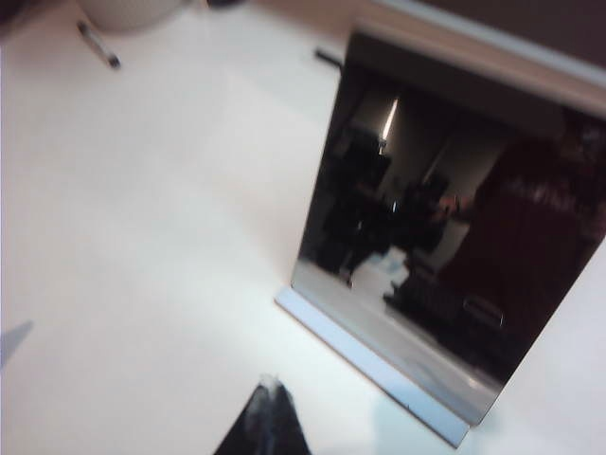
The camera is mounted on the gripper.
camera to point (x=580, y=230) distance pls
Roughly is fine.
24 centimetres
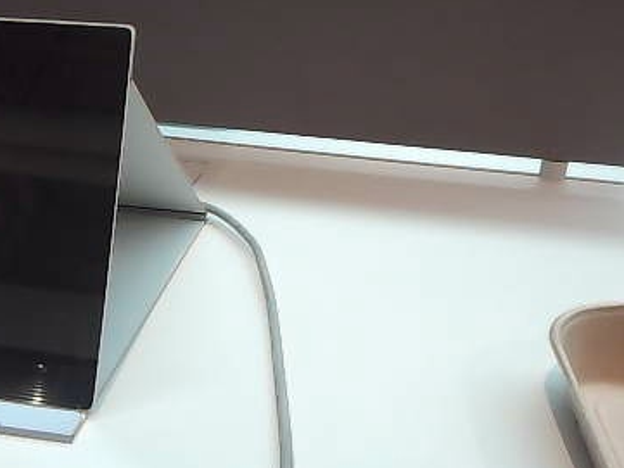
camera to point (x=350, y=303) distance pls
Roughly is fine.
55 centimetres
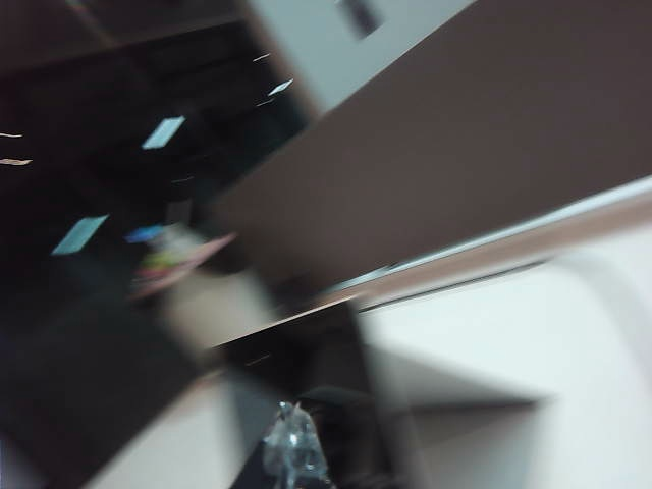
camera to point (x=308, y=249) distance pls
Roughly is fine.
106 centimetres
